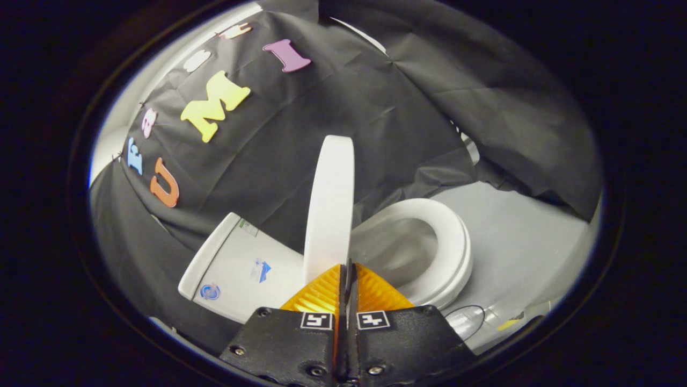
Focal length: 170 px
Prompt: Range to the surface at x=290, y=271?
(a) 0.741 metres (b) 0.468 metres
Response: (b)

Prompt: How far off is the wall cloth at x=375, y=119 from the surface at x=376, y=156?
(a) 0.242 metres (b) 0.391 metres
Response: (a)

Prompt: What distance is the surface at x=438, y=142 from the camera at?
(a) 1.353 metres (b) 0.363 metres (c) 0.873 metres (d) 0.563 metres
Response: (c)

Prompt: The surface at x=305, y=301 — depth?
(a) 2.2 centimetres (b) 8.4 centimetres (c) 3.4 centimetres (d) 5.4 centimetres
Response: (b)

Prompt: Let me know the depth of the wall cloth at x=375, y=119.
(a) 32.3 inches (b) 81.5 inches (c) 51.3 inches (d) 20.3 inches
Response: (a)

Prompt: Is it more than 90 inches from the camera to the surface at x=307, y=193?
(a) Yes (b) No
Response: (b)

